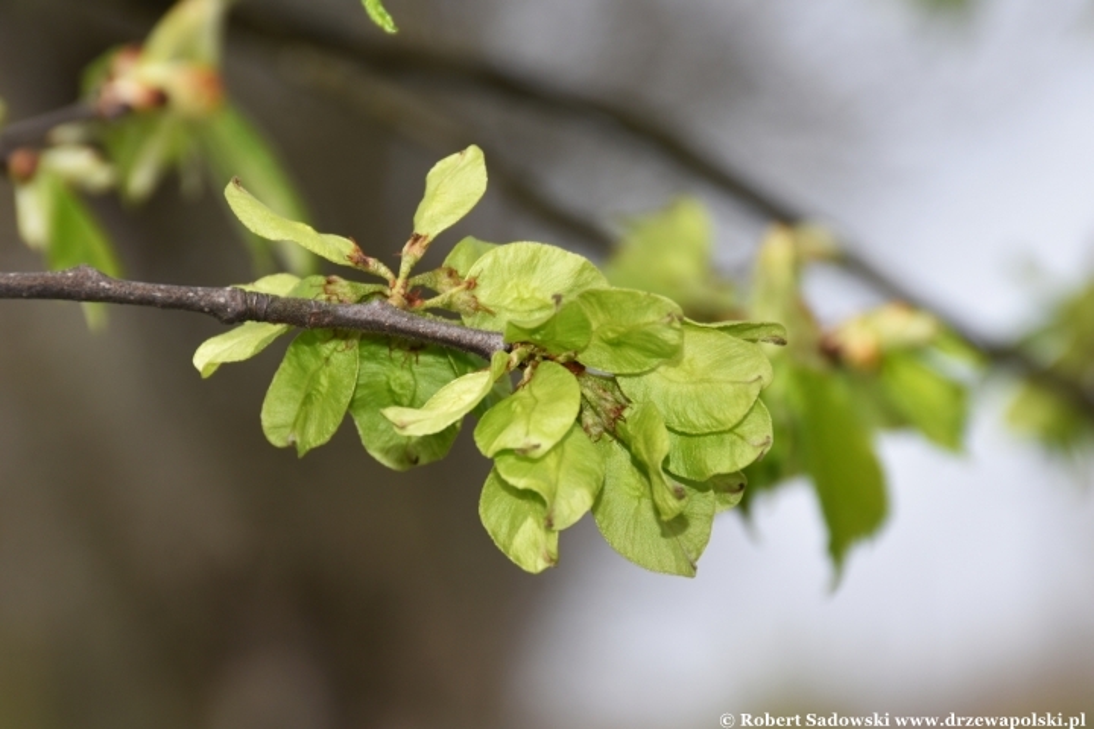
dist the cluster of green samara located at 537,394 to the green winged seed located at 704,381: 0.7 inches
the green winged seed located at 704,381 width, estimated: 0.4 inches
